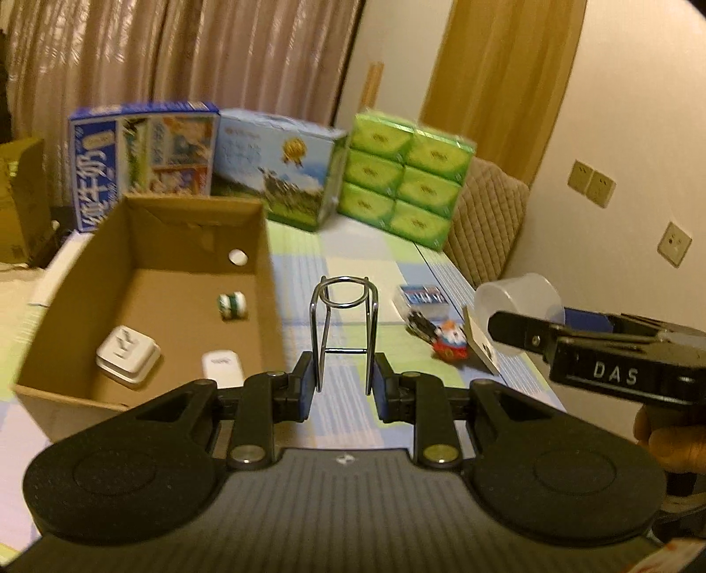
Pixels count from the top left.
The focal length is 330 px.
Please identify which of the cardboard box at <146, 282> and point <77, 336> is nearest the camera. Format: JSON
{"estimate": "point <77, 336>"}

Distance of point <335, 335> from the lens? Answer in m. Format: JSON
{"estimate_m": 0.453}

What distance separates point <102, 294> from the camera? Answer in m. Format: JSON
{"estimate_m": 0.326}

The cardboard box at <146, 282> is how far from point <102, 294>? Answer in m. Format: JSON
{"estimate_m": 0.108}

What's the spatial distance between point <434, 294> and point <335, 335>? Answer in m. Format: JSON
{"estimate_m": 0.192}

